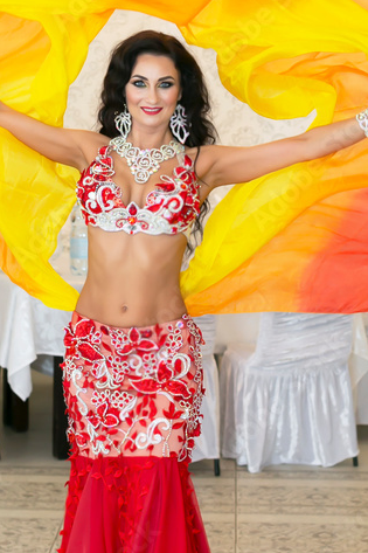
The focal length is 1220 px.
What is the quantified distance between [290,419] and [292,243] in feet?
7.49

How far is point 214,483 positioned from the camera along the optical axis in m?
5.39

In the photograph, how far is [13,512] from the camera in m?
4.98

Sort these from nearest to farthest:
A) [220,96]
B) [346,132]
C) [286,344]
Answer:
[346,132]
[286,344]
[220,96]

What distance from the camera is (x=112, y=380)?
10.5 feet

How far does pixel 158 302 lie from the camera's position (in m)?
3.22

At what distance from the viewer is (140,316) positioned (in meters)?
3.20

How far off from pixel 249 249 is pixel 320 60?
565 mm

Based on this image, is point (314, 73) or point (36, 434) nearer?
point (314, 73)

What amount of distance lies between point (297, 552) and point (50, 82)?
2124 mm

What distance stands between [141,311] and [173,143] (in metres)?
0.45

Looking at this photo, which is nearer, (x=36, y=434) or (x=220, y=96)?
(x=36, y=434)

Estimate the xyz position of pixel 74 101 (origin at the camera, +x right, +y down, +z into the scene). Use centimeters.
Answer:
(-69, -110, 762)

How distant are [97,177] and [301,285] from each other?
72 cm

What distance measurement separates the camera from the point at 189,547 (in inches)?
126

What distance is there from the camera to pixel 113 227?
3154 mm

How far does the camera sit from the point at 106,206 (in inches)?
124

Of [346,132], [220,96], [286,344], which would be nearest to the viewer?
[346,132]

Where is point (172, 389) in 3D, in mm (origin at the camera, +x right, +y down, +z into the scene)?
(-30, 294, 3201)

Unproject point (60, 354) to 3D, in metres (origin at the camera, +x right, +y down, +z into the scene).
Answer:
(-0.57, 0.36, 5.65)

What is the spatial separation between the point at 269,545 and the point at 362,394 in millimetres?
1712

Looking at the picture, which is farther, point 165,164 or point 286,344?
point 286,344

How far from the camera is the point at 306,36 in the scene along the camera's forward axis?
3.18m
